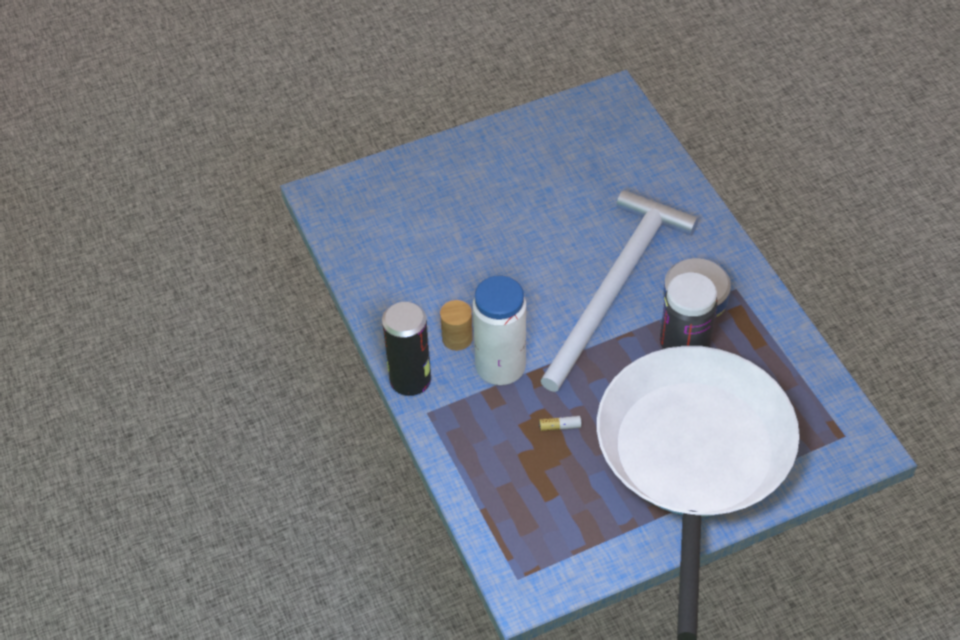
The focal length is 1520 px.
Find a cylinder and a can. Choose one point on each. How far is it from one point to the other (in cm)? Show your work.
Cylinder: at (456, 325), depth ≈ 190.3 cm
Can: at (407, 348), depth ≈ 181.8 cm
Offset across the image ≈ 6.4 cm
Depth offset = 190.3 − 181.8 = 8.5 cm
Distance = √(offset across the image² + depth offset²) = √(6.4² + 8.5²) = 10.6 cm
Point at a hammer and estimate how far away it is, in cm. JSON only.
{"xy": [616, 277], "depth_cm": 198.0}
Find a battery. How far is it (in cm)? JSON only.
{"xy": [560, 423], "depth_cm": 185.8}
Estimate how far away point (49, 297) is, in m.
2.977
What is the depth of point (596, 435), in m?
1.862
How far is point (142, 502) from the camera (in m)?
2.690
